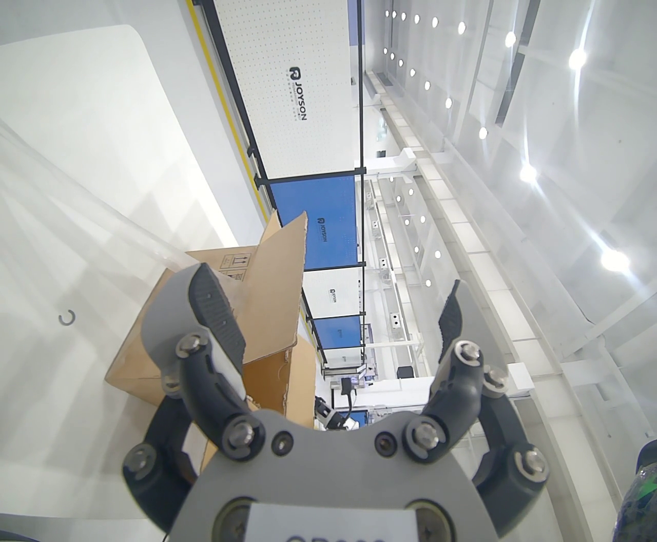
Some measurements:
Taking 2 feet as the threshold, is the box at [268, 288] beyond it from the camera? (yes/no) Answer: no
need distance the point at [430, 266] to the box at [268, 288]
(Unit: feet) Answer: about 22.8 feet
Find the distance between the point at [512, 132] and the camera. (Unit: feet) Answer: about 13.7 feet
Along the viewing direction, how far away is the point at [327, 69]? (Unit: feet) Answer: about 6.4 feet
